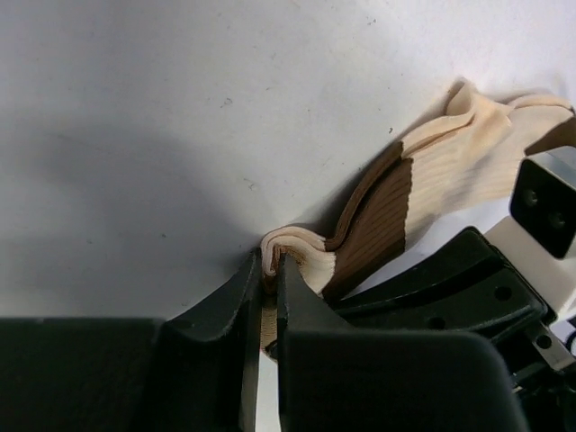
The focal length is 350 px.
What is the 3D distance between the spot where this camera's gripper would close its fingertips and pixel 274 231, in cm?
1.2

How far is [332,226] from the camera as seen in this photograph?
0.178m

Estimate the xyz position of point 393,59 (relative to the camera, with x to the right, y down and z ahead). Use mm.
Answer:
(44, -64, 142)

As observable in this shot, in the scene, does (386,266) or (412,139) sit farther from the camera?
(386,266)

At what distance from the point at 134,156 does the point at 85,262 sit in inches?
1.43

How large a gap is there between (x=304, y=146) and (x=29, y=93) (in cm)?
8.8

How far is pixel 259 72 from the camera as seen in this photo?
10.8 cm

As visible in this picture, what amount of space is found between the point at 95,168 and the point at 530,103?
0.812ft

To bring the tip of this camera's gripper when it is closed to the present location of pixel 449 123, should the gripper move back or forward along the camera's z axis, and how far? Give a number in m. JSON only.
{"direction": "forward", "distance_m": 0.031}

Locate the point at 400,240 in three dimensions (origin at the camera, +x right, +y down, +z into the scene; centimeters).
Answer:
(7.0, 1.4, 21.6)

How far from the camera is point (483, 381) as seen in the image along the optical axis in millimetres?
31

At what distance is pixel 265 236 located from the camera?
0.150m

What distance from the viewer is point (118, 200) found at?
0.332ft

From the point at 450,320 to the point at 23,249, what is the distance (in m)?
0.168

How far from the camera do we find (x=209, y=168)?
115 mm

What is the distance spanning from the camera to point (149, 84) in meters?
0.090

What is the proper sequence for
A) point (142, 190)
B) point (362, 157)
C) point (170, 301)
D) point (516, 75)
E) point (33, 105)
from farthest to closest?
point (516, 75), point (362, 157), point (170, 301), point (142, 190), point (33, 105)

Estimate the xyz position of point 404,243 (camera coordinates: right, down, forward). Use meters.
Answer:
(0.075, 0.016, 0.223)

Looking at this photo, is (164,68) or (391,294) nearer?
(164,68)

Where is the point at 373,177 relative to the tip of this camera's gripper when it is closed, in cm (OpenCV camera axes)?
(4.7, -3.7, 1.9)

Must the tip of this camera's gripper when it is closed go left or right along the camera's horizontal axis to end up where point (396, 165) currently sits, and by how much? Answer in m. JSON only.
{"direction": "right", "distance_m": 0.061}

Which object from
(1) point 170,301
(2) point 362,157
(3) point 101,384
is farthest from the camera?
(2) point 362,157

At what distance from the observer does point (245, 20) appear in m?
0.097

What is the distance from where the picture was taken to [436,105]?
7.06 inches

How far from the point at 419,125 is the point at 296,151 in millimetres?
81

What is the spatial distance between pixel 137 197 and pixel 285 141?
55 mm

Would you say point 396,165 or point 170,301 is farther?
point 396,165
